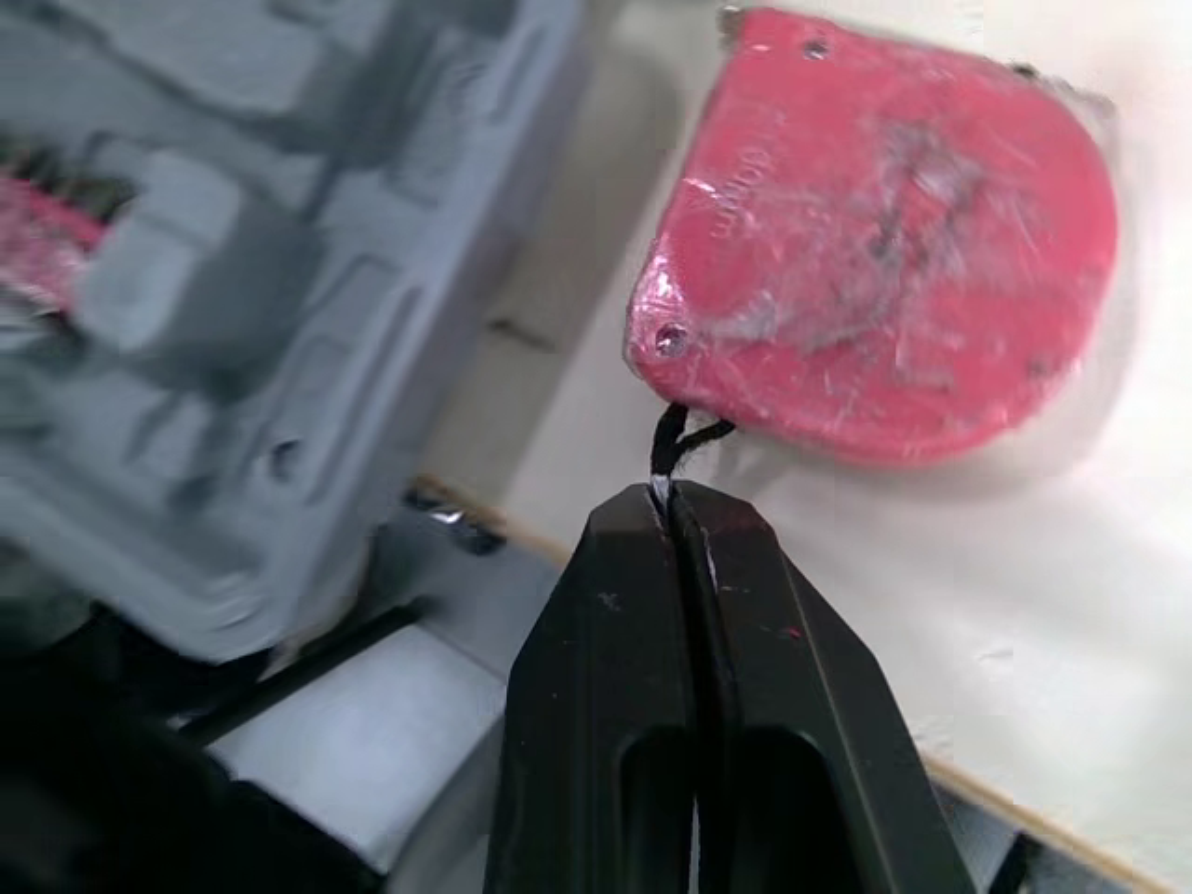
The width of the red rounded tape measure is 5.6 centimetres.
